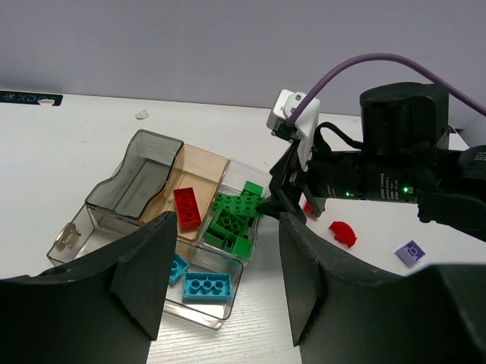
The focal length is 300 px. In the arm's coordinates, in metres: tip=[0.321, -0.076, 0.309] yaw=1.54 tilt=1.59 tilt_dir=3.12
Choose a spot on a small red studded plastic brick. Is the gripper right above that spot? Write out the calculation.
Small red studded plastic brick: at (186, 204)
Where the gripper would land: (180, 348)
Offset right in the picture ≈ -0.018 m (measured in the arm's xy plane; from this camera angle, the point appears right of the landing spot)
Offset up in the picture ≈ 0.198 m
Picture right, in the arm's axes = (cos(yaw), sin(yaw)) = (cos(1.54), sin(1.54)) = (0.031, 1.000)
Picture up, in the arm's axes = (-sin(yaw), cos(yaw)) = (-1.000, 0.031)
Move = offset right × picture right + offset up × picture up = -0.018 × (0.031, 1.000) + 0.198 × (-1.000, 0.031) = (-0.199, -0.012) m
Target = tip + move = (0.321, -0.076) + (-0.199, -0.012) = (0.122, -0.088) m
Distance to move = √((-0.199)² + (-0.012)²) = 0.199 m
Lined up (within 0.02 m)? 0.199 ≥ 0.02, so no
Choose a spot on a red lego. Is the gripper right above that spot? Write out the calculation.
Red lego: at (345, 235)
Where the gripper would land: (180, 348)
Offset right in the picture ≈ 0.253 m
Offset up in the picture ≈ 0.181 m
Picture right, in the arm's axes = (cos(yaw), sin(yaw)) = (cos(1.54), sin(1.54)) = (0.031, 1.000)
Picture up, in the arm's axes = (-sin(yaw), cos(yaw)) = (-1.000, 0.031)
Move = offset right × picture right + offset up × picture up = 0.253 × (0.031, 1.000) + 0.181 × (-1.000, 0.031) = (-0.173, 0.259) m
Target = tip + move = (0.321, -0.076) + (-0.173, 0.259) = (0.148, 0.183) m
Distance to move = √((-0.173)² + 0.259²) = 0.311 m
Lined up (within 0.02 m)? 0.311 ≥ 0.02, so no
